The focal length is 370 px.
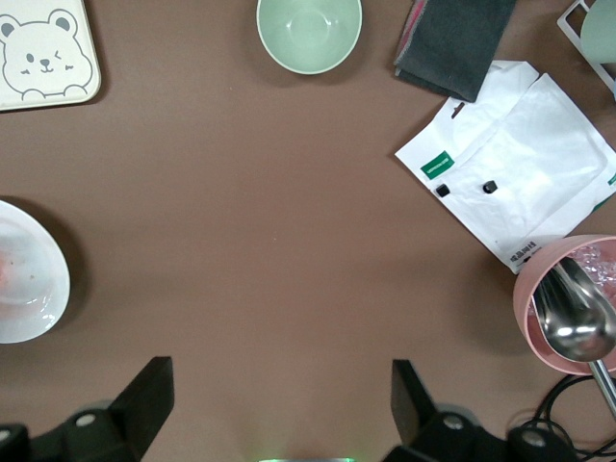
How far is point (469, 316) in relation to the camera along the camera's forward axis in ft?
1.91

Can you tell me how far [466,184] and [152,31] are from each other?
45.8 centimetres

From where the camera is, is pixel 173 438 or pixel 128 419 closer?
pixel 128 419

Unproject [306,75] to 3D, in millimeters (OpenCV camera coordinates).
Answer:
(-5, -205, 485)

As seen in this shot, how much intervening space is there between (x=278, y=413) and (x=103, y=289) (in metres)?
0.35

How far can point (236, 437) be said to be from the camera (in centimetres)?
64.2

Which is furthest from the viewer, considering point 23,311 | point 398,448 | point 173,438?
point 173,438

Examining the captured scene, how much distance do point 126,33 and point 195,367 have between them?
1.622 feet

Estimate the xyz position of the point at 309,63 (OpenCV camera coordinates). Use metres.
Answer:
(-0.001, -0.213, 0.465)

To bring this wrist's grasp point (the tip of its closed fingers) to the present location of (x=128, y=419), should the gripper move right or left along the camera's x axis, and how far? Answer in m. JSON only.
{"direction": "left", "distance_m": 0.045}

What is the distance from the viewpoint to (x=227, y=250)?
0.55 metres

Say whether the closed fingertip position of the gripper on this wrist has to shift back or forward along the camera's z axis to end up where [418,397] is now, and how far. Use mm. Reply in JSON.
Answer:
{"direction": "back", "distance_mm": 46}

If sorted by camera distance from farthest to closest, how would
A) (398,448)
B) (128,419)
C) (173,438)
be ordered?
(173,438)
(128,419)
(398,448)

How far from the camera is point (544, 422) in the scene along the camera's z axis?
62.8cm

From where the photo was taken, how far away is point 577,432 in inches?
25.19

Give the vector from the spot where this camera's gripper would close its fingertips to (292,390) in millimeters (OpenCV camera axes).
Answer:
(-20, 202, 453)

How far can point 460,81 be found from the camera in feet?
1.52

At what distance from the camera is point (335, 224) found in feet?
1.77

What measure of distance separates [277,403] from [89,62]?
576mm

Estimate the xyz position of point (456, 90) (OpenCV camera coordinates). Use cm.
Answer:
(18.5, -17.9, 46.9)

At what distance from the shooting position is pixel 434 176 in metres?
0.51

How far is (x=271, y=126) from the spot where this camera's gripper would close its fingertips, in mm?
397

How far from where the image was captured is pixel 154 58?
0.48 meters

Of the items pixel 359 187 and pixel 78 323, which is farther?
pixel 78 323

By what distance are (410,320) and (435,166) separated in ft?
0.79

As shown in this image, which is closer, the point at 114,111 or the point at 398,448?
the point at 398,448

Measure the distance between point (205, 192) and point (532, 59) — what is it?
0.47 m
